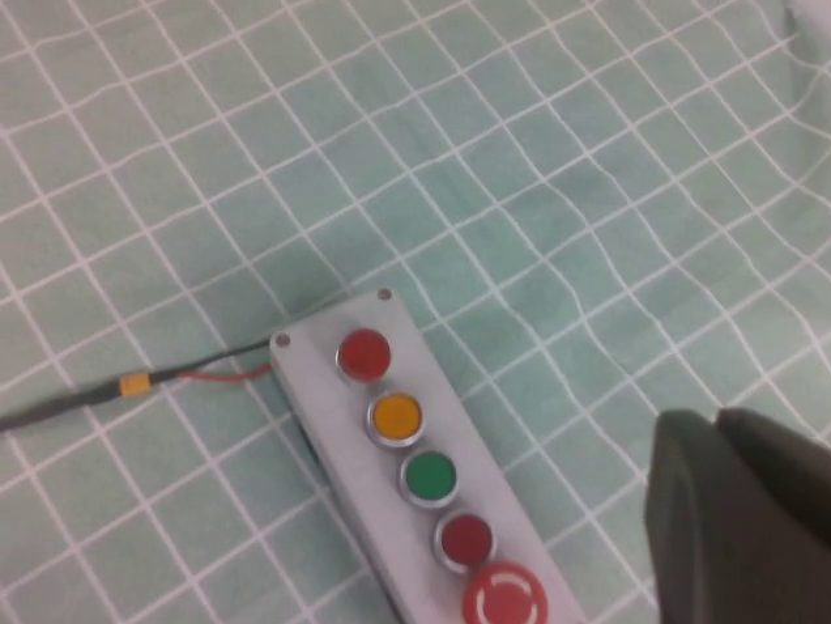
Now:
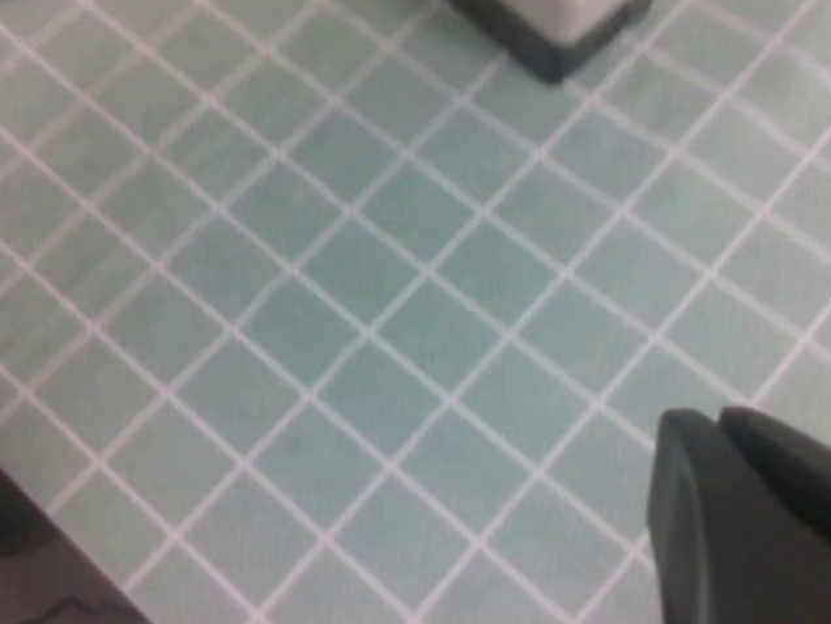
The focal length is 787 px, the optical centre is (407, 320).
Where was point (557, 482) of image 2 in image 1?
out of view
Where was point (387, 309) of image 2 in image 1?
out of view
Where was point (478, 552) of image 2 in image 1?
out of view
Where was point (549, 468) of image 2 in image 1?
out of view
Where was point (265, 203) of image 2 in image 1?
out of view
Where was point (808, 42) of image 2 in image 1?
out of view
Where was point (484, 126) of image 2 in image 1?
out of view
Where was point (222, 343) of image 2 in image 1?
out of view
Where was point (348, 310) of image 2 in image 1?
out of view
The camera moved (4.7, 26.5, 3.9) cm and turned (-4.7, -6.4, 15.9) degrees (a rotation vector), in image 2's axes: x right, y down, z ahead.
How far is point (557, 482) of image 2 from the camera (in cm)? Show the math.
Same point in image 1: out of view, so can't triangulate
Depth by eye ≈ 32.8 cm
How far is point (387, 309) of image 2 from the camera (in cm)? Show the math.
Same point in image 1: out of view, so can't triangulate
Depth by eye ≈ 35.4 cm
